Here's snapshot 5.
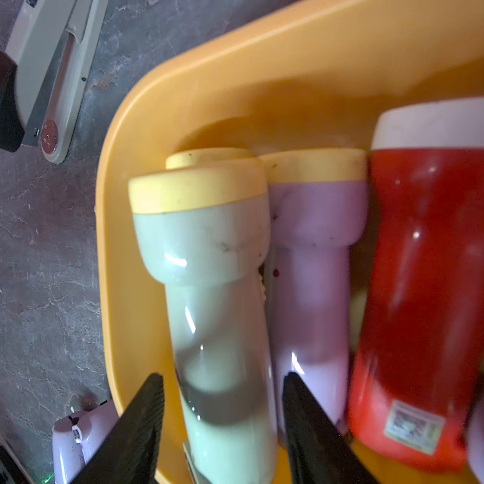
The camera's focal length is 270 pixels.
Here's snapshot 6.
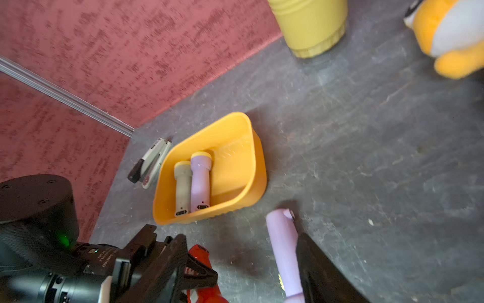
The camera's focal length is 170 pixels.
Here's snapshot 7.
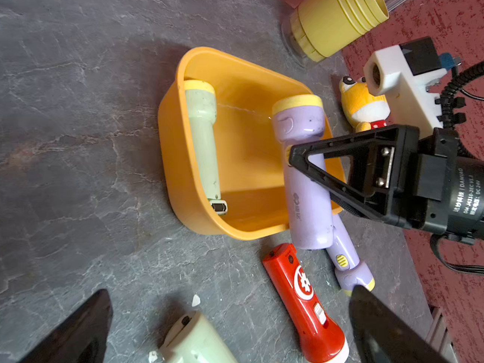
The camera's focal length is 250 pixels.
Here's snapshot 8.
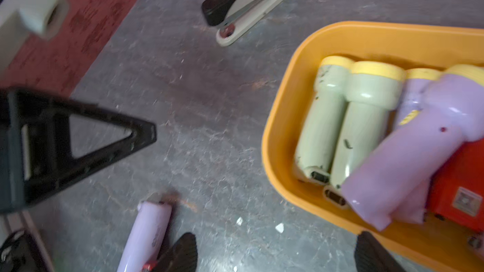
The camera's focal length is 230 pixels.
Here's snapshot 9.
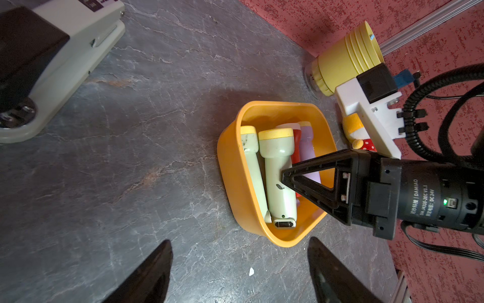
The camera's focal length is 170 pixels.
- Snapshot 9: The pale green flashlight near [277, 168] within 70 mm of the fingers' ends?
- No.
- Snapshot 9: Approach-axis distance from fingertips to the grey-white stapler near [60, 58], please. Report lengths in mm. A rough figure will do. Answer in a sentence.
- Along the tool axis, the grey-white stapler near [60, 58] sits beyond the tool tip by 76 mm.
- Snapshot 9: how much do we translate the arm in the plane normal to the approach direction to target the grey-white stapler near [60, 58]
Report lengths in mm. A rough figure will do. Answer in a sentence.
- Aiming the tool tip at the grey-white stapler near [60, 58] without moving forward requires 131 mm to the left and 88 mm up.
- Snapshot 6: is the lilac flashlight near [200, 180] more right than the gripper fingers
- No.
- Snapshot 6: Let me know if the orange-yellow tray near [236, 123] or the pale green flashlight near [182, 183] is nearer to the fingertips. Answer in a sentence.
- The jaws are nearer to one of the orange-yellow tray near [236, 123] and the pale green flashlight near [182, 183], namely the orange-yellow tray.
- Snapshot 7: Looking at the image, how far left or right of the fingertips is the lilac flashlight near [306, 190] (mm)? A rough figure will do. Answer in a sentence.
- The left/right displacement of the lilac flashlight near [306, 190] relative to the tool tip is 62 mm to the right.
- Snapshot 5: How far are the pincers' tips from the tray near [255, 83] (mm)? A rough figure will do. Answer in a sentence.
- The Euclidean distance from the gripper fingertips to the tray near [255, 83] is 104 mm.
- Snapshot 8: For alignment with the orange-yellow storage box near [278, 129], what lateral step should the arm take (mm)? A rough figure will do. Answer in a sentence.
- The left/right gap between the gripper fingers and the orange-yellow storage box near [278, 129] measures 4 mm to the right.
